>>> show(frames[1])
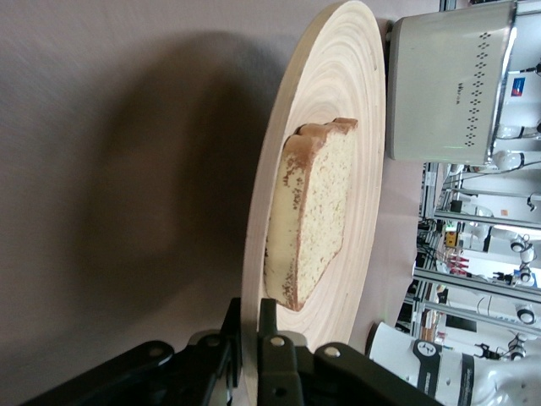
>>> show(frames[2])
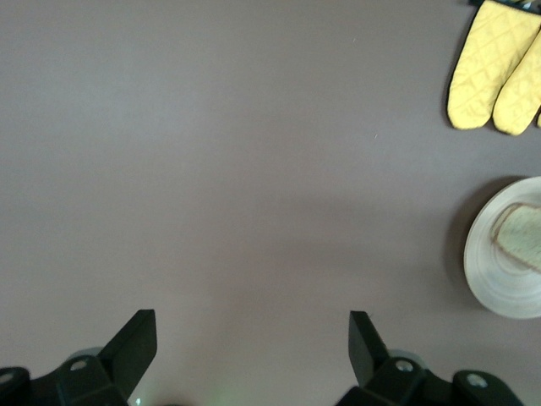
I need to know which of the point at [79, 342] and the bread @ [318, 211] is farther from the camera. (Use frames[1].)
the bread @ [318, 211]

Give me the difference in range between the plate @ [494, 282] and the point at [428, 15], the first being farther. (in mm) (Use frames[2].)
96 mm

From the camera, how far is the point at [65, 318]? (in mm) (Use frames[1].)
144 mm

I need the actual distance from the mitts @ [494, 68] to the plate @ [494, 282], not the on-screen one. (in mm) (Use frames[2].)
438 mm

